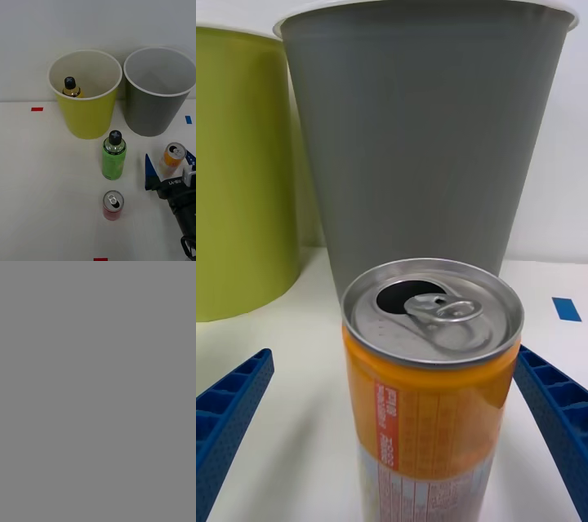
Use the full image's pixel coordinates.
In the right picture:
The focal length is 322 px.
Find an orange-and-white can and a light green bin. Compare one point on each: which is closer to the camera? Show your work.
Orange-and-white can: pixel (431, 390), depth ~ 7.4 cm
Light green bin: pixel (241, 163), depth ~ 25.3 cm
Compare the depths: 7.4 < 25.3
Closer to the camera: orange-and-white can
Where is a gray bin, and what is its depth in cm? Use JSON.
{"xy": [424, 140], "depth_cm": 18.4}
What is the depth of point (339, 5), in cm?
15.3
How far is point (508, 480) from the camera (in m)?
0.17
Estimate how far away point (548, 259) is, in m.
0.40
